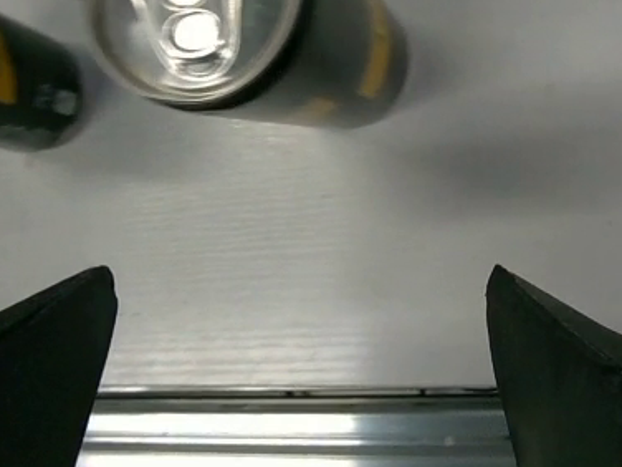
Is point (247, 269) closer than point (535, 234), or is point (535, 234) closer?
point (535, 234)

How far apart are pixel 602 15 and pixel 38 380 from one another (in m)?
0.243

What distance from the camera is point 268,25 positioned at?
14.0cm

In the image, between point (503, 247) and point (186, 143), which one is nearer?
point (503, 247)

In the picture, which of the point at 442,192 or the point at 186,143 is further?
the point at 186,143

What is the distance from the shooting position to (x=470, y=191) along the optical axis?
0.879 feet

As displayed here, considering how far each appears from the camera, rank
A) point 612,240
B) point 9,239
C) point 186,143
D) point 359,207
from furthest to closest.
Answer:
point 9,239
point 186,143
point 359,207
point 612,240

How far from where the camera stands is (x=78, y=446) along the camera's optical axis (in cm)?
13.3

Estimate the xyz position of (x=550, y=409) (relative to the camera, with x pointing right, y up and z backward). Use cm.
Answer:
(4.0, -2.9, -10.8)

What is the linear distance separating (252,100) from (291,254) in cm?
14.4

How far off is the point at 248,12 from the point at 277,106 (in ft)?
0.100

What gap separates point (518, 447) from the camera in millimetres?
126

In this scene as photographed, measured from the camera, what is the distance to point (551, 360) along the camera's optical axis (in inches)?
4.23

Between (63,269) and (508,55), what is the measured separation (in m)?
0.227

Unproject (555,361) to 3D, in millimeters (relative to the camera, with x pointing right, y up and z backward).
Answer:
(40, -21, -106)

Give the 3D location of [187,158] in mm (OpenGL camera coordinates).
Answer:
(-57, 35, -300)

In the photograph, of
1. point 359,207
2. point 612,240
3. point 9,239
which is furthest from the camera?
point 9,239

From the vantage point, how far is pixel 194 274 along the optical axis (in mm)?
300

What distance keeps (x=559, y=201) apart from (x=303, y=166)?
108 mm

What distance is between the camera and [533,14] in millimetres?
260

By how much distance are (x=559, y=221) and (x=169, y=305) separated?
0.575ft

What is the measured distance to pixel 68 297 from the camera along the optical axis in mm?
127

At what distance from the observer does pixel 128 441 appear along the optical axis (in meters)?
0.309
